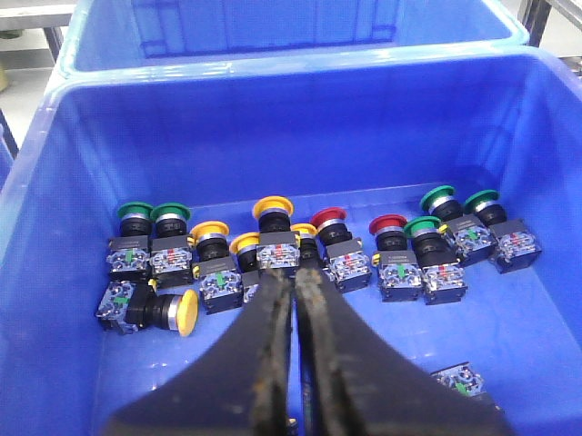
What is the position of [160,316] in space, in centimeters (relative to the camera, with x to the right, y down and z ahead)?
(-10.6, 9.5, 36.4)

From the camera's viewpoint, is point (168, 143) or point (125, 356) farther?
point (168, 143)

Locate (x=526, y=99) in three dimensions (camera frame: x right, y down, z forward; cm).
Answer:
(21.2, -9.1, 40.9)

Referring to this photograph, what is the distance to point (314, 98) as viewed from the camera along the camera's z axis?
39.0 centimetres

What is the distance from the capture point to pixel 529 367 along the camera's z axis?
361mm

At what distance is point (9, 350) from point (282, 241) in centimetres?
20.3

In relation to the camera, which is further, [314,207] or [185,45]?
[185,45]

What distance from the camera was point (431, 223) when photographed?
42.5cm

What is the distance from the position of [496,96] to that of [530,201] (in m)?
0.10

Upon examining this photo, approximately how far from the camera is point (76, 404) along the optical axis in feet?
1.02

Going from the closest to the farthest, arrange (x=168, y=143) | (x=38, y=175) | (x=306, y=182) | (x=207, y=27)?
(x=38, y=175) < (x=168, y=143) < (x=306, y=182) < (x=207, y=27)

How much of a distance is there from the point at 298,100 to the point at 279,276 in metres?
0.30

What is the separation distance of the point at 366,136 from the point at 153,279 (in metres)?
0.23

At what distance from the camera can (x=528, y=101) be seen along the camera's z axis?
0.41 m

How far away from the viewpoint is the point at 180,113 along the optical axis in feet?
1.25

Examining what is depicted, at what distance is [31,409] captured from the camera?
25.3 cm

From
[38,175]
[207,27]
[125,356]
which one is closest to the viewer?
[38,175]

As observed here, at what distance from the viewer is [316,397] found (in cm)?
7.9

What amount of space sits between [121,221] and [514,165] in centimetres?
38.0

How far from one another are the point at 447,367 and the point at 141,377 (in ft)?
0.80

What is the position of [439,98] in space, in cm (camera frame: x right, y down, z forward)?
(13.6, -9.3, 41.3)

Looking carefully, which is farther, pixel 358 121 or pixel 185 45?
pixel 185 45

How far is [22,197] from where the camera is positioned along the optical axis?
27.4cm
